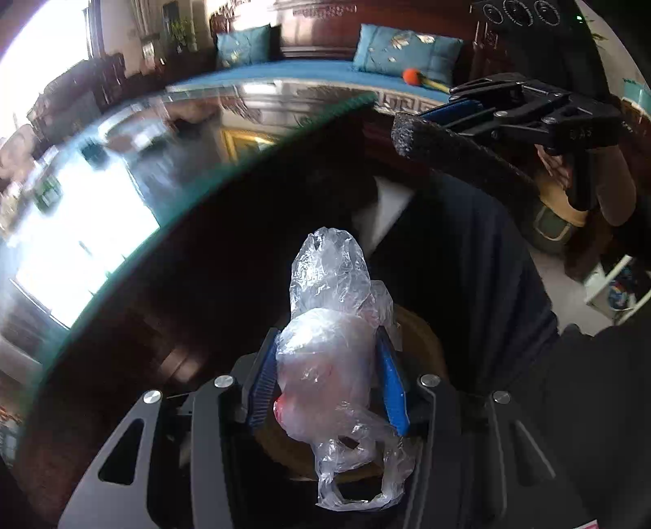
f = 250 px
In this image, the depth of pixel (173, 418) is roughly sixty millimetres.
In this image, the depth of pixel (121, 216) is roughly one hundred fifty-five millimetres.
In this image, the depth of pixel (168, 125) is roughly two hundred forty-seven millimetres.
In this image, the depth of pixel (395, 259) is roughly four hundred fifty-nine millimetres.
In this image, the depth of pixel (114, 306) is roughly one hundred forty-one millimetres.
